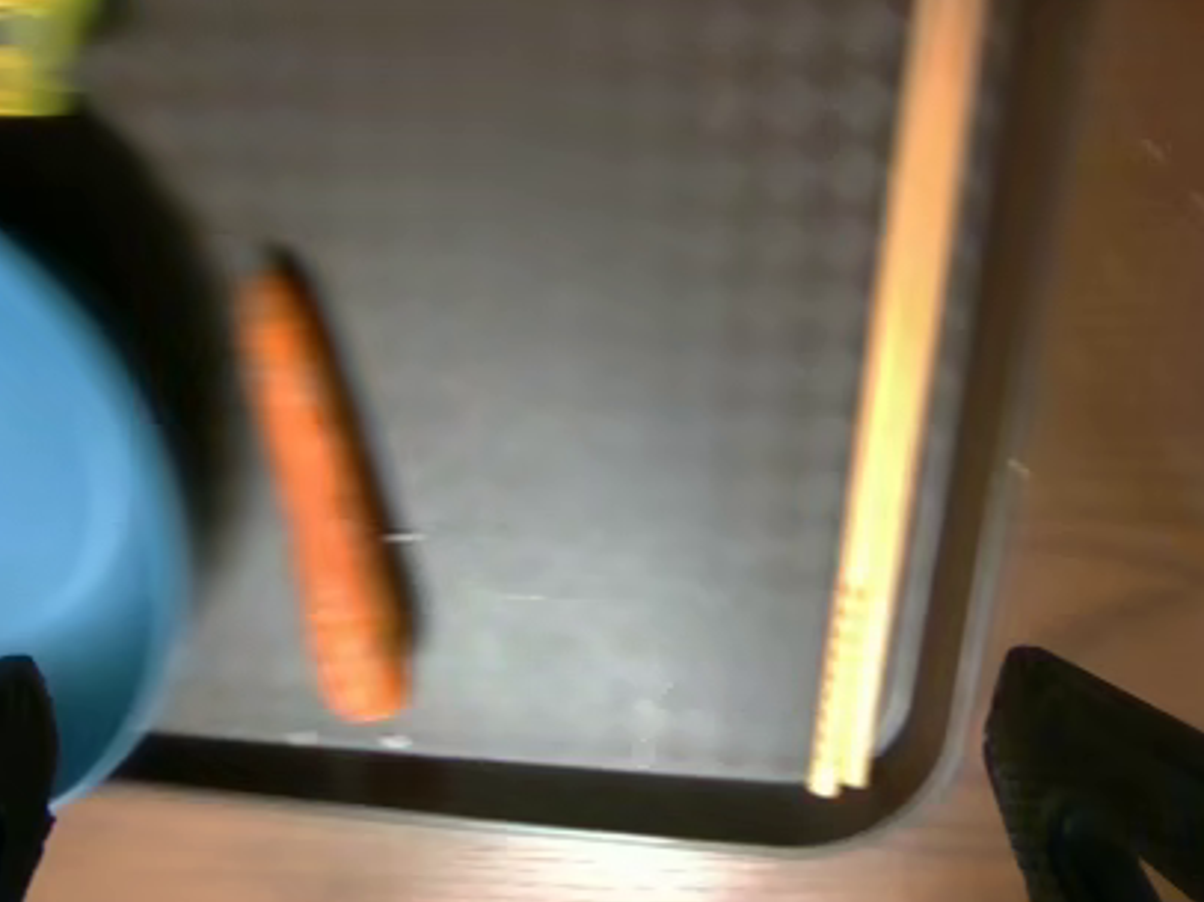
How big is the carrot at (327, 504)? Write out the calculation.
Actual size ~ 13.5 cm
Edges: (271, 266), (378, 719)
Apparent size = sqrt((378 - 271)**2 + (719 - 266)**2) = 465 px
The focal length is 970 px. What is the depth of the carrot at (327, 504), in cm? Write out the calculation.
Distance = focal length * actual size / apparent size = 970 * 13.5 / 465 = 28.2 cm
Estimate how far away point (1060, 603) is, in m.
0.276
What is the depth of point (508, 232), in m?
0.263
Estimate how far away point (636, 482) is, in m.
0.280
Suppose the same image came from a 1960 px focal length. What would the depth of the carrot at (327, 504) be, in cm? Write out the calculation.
Distance = focal length * actual size / apparent size = 1960 * 13.5 / 465 = 56.9 cm
